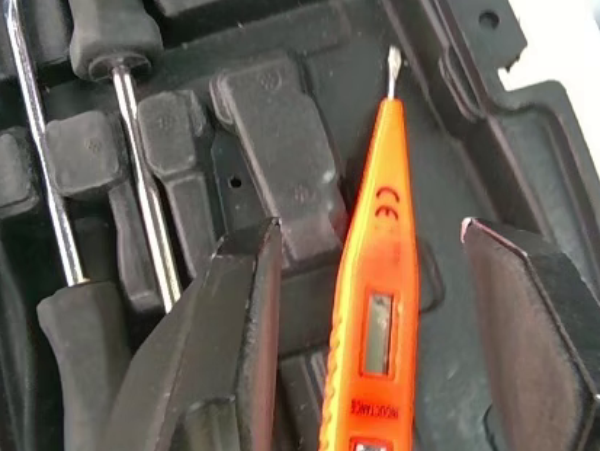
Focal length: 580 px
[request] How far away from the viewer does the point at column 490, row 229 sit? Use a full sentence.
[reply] The camera is separated from the point at column 490, row 229 by 3.9 inches.
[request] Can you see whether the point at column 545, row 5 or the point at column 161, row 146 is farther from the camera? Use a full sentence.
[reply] Seen from the camera, of the point at column 545, row 5 and the point at column 161, row 146 the further one is the point at column 545, row 5.
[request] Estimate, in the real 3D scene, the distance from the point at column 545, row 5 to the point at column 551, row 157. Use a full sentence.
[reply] A string stretched from the point at column 545, row 5 to the point at column 551, row 157 would measure 2.4 inches.
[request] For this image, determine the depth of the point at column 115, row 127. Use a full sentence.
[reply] From the viewpoint of this photo, the point at column 115, row 127 is 5.5 inches away.
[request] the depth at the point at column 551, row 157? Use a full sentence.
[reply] From the lens, the point at column 551, row 157 is about 4.9 inches away.
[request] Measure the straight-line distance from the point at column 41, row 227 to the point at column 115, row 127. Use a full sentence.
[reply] Taking depth into account, the point at column 41, row 227 and the point at column 115, row 127 are 1.2 inches apart.
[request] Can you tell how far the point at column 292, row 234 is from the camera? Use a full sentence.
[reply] The distance between the lens and the point at column 292, row 234 is 5.2 inches.
